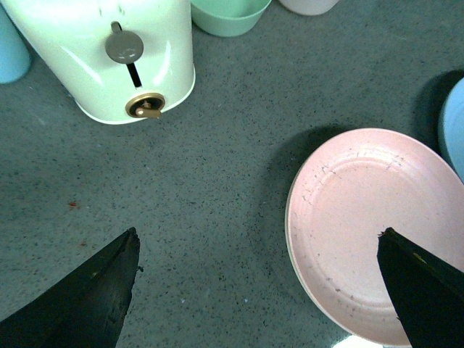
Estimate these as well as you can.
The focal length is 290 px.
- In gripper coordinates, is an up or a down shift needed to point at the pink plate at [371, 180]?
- Shift down.
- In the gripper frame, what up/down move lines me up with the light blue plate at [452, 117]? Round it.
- Shift 5 centimeters down.
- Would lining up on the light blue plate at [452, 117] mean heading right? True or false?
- true
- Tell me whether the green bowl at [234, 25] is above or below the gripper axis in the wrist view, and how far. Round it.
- Approximately 6 centimeters up.
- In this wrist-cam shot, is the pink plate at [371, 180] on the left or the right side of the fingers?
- For the pink plate at [371, 180], it's right.
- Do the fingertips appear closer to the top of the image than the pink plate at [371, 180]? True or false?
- False.
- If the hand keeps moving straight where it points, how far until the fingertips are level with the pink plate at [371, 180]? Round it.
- 21 centimeters in the pointing direction.
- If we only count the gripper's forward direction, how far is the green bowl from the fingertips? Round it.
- 32 centimeters.
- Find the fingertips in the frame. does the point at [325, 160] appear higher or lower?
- The point at [325, 160] is higher in the frame.
